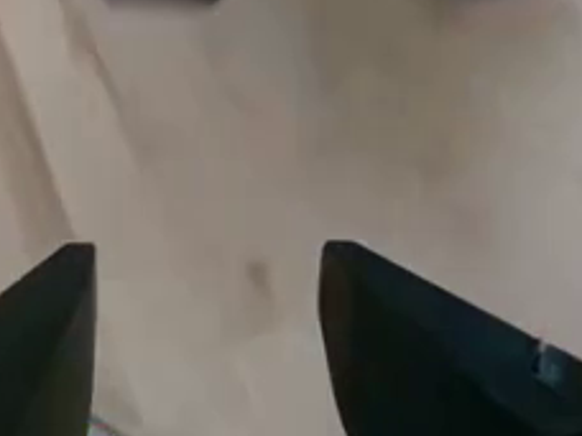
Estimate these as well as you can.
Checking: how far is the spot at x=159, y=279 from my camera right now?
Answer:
Roughly 36.9 cm.
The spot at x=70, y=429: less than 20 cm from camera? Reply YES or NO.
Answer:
YES
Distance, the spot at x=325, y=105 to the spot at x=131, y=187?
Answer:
~9.8 cm
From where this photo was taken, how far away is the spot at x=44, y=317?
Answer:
The camera is 7.9 cm from the spot at x=44, y=317.
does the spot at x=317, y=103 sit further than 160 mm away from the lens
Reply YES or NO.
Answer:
YES
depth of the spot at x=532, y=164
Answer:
Approximately 33.7 cm.
